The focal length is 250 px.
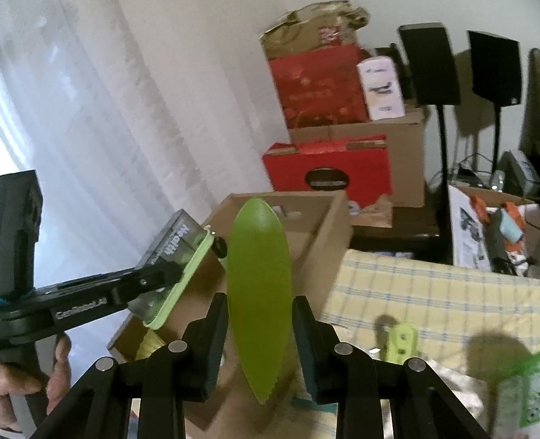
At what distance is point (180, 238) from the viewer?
0.667ft

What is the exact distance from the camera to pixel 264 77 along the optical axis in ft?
1.880

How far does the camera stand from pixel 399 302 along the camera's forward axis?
28.6 cm

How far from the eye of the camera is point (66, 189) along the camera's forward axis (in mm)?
328

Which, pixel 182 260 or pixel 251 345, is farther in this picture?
pixel 182 260

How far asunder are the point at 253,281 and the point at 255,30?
0.662 meters

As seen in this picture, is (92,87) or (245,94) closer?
(92,87)

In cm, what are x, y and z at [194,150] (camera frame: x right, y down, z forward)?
(-13.8, -12.8, 43.0)

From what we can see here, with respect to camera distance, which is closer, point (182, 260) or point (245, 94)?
point (182, 260)

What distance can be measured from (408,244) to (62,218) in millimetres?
802

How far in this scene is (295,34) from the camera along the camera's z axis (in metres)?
0.497

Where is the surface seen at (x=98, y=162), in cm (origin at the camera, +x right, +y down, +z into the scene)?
(-28.8, -10.2, 33.8)

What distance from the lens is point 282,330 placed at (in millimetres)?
119

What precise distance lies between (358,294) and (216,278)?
0.254 meters

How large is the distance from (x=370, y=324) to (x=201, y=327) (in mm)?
262

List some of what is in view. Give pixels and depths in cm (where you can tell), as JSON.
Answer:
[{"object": "pill organizer", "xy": [175, 247], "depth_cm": 19.9}, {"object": "green snack packet", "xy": [539, 391]}, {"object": "cardboard box", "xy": [319, 226]}, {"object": "cluttered carton", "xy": [495, 226]}, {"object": "yellow checked cloth", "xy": [446, 290], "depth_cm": 26.6}, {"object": "small green clip", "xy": [401, 341], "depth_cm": 21.7}]

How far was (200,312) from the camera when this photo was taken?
1.284 feet

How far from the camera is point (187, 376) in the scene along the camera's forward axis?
2.59 inches
